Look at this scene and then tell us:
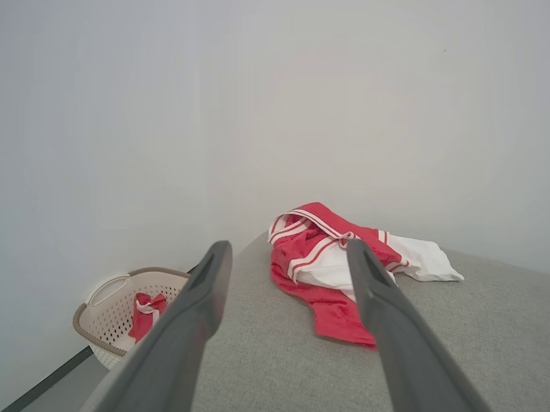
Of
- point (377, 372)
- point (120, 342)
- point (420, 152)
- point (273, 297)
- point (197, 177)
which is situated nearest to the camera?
point (377, 372)

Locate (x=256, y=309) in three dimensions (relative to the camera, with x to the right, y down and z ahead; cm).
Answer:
(-2.3, 12.9, 36.9)

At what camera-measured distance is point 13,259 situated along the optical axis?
522mm

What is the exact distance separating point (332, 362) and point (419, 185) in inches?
18.49

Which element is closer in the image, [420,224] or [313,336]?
[313,336]

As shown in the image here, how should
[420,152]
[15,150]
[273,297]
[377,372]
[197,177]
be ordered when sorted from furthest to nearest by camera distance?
[197,177]
[420,152]
[15,150]
[273,297]
[377,372]

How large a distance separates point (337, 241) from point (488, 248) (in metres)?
0.458

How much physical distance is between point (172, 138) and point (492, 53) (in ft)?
2.419

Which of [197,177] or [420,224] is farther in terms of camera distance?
[197,177]

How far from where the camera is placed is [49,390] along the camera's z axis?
2.079ft

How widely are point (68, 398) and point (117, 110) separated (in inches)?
24.49

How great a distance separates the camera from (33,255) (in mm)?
552

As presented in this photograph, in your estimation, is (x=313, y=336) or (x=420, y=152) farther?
(x=420, y=152)

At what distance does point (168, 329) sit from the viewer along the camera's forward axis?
70mm

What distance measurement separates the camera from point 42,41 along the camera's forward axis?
483mm

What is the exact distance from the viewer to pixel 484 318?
32.8 centimetres

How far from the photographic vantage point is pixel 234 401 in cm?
27.5

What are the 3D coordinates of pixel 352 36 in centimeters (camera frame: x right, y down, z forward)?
(15.6, -34.0, 56.3)

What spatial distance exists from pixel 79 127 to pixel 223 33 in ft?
1.241

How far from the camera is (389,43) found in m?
0.540

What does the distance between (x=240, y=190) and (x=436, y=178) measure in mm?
519

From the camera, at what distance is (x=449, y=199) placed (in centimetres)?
60.9

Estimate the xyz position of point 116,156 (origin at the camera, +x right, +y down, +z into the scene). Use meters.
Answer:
(-0.352, -0.109, 0.660)
